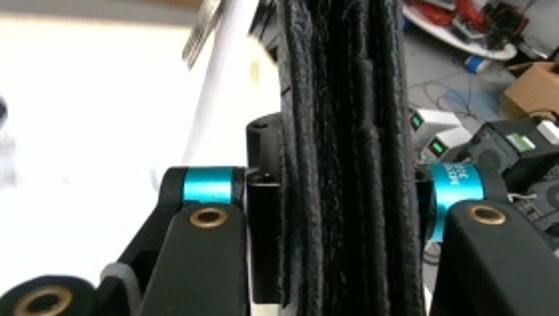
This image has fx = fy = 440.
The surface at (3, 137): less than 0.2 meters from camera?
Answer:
no
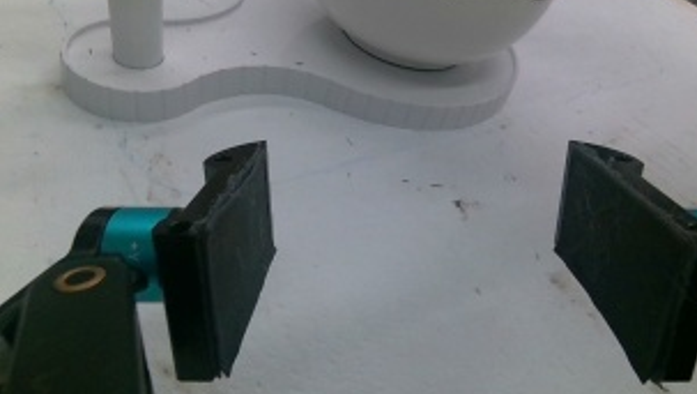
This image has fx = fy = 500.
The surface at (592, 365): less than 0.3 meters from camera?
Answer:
yes
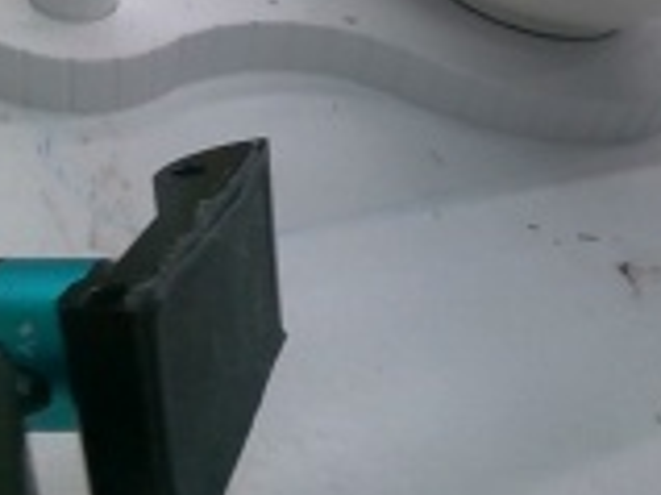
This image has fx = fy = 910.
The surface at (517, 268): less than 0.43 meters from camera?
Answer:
yes
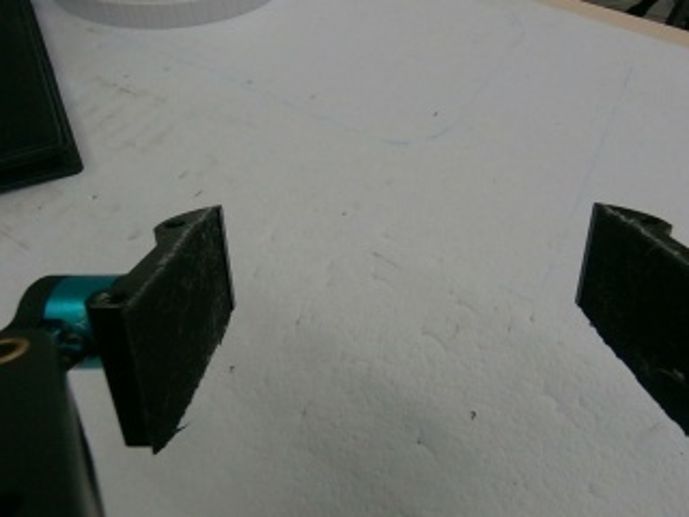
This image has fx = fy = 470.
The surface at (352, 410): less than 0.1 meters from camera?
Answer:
no
